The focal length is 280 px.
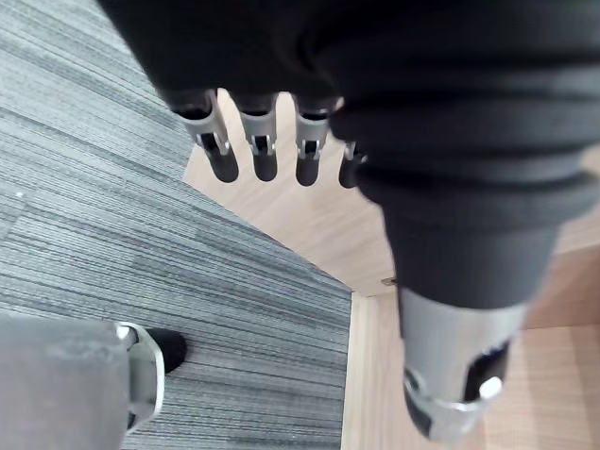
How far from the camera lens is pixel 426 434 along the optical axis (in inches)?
2.66

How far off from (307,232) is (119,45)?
51.5 cm

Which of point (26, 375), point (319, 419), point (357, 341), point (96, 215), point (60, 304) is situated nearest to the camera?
point (26, 375)

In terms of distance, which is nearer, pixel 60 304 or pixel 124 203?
pixel 60 304

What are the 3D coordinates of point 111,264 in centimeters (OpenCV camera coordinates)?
(-28.0, 5.9, 43.0)

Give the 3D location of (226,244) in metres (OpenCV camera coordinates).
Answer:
(-0.135, 0.036, 0.526)

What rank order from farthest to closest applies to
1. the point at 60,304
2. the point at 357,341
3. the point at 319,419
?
1. the point at 357,341
2. the point at 319,419
3. the point at 60,304

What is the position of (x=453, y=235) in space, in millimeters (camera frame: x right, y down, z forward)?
(24, 2, 44)

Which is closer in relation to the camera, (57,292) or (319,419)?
(57,292)

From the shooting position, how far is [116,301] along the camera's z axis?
16.46 inches

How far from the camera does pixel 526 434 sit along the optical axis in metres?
0.508

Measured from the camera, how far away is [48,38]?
1.656 ft

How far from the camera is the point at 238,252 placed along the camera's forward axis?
53.2 cm

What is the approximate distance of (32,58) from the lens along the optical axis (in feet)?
1.574

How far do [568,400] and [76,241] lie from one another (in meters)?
0.856

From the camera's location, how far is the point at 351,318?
1.991 feet

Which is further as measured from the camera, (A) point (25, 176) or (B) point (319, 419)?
(B) point (319, 419)

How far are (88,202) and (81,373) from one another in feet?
1.249

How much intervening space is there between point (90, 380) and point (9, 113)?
0.501 metres

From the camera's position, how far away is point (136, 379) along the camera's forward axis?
0.585ft

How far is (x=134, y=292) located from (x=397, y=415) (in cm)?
50.2

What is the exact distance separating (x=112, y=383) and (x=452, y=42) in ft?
0.679

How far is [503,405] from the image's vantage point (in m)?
0.556
